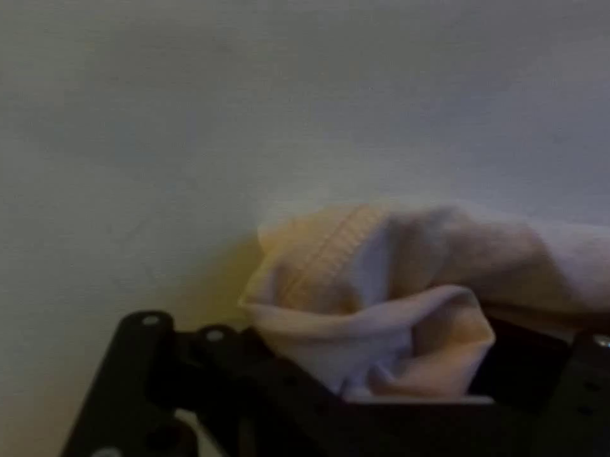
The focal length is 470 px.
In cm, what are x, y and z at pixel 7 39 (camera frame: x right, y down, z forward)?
(-8.0, -5.1, 12.1)

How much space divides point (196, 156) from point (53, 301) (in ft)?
0.23

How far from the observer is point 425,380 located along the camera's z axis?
123 mm

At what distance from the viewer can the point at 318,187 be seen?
0.14 meters

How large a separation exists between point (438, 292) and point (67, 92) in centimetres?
11.5

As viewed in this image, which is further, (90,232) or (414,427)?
(90,232)

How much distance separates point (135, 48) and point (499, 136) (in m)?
0.10

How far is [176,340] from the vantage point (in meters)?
0.11

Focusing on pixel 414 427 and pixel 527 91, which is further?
pixel 527 91

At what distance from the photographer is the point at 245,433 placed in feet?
0.33

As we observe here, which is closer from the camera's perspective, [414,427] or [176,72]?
[414,427]

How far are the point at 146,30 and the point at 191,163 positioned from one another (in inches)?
1.45

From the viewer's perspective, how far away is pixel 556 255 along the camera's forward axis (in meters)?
0.12

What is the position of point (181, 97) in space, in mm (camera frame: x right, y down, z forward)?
(-34, -36, 127)

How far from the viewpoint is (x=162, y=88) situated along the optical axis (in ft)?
0.41

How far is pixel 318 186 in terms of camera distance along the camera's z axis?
0.444ft

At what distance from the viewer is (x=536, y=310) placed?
13.0 centimetres

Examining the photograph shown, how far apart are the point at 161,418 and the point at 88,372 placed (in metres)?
0.08

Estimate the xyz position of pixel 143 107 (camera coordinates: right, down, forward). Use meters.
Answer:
(-0.045, -0.034, 0.128)

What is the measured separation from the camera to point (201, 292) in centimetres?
14.7

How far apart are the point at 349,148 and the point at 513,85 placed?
0.04 meters
